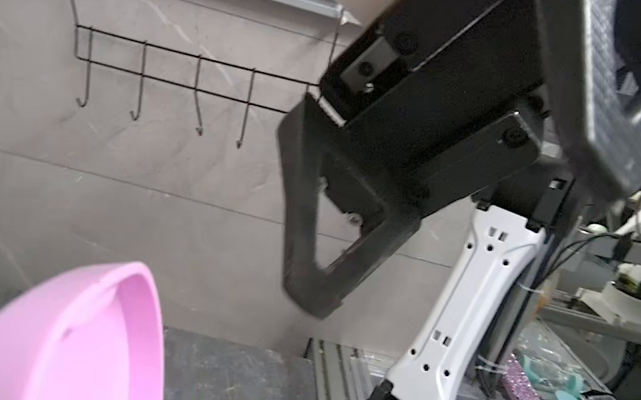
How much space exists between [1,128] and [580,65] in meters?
0.771

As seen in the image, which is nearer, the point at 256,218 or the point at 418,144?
the point at 418,144

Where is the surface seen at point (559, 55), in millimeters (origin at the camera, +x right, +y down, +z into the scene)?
(43, -24, 95)

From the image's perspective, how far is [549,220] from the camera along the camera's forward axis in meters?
0.441

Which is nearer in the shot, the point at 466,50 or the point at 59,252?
the point at 466,50

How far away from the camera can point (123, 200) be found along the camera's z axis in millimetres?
702

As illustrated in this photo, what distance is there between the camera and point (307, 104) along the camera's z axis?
0.580ft

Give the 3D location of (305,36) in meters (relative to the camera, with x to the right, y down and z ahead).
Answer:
(-0.024, -0.202, 0.658)

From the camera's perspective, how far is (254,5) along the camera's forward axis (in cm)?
64.3

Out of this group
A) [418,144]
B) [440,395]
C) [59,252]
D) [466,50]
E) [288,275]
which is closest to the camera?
[288,275]

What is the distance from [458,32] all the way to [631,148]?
0.074 meters

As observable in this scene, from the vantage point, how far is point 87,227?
0.710 metres

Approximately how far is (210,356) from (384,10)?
0.600 m

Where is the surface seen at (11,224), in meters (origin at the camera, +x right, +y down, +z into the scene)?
(-0.490, 0.036, 0.699)

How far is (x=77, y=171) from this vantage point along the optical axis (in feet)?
2.248

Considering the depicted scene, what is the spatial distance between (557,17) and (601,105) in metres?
0.019

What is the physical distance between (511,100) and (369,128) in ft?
0.162

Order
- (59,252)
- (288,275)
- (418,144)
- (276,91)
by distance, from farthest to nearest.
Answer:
(59,252), (276,91), (418,144), (288,275)

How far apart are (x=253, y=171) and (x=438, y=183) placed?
1.764ft

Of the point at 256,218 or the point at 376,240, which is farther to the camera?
the point at 256,218

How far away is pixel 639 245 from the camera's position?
0.774 meters

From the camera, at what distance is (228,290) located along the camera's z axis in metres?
0.754

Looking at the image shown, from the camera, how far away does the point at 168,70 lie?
2.153ft
